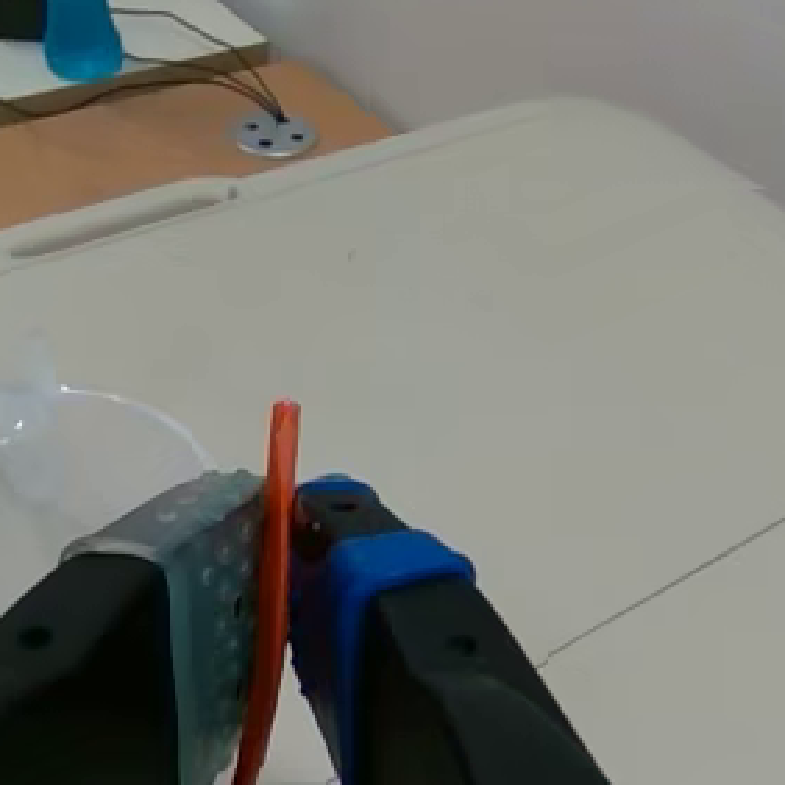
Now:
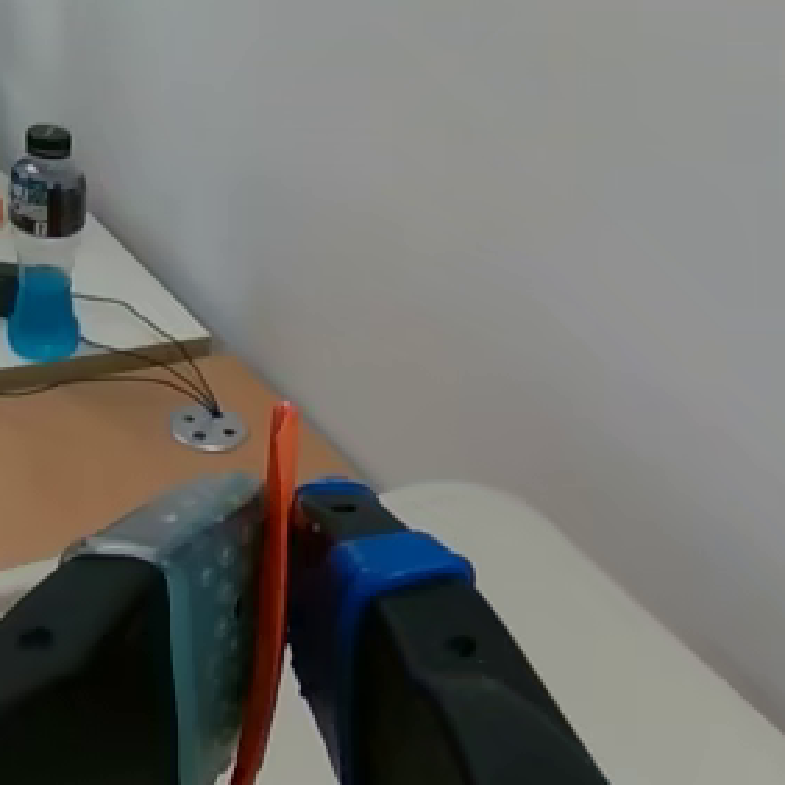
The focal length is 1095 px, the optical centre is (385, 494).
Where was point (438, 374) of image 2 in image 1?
[525, 24]
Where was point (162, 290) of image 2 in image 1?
[210, 0]
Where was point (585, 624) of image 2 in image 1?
[724, 233]
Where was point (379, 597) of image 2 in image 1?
on the gripper
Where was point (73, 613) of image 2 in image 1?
on the gripper
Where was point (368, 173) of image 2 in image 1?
out of view
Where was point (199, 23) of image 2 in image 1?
out of view
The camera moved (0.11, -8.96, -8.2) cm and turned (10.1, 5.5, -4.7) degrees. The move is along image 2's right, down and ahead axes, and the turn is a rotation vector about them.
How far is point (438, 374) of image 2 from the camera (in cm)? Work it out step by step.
Same point in image 1: (525, 24)
Lens distortion: small
Without the rotation = (525, 24) rotated by (-10.1, -5.5, 4.7) degrees = (442, 249)
Shift in y = 249 − 374 = -125 px
Pixels from centre = 249 − 494 = -245 px
Depth = (focal length × move down − pixels from centre × move ahead) ÷ shift = (1095 × (-8.96) − (-245) × (-8.2)) ÷ (-125) = (-9811.2 − 2009) ÷ (-125) = -11820.2 ÷ (-125) = 94.6 cm
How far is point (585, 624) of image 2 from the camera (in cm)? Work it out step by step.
Same point in image 1: (724, 233)
Lens distortion: small
Without the rotation = (724, 233) rotated by (-10.1, -5.5, 4.7) degrees = (617, 457)
Shift in y = 457 − 624 = -167 px
Pixels from centre = 457 − 494 = -37 px
Depth = (focal length × move down − pixels from centre × move ahead) ÷ shift = (1095 × (-8.96) − (-37) × (-8.2)) ÷ (-167) = (-9811.2 − 303.4) ÷ (-167) = -10114.6 ÷ (-167) = 60.6 cm
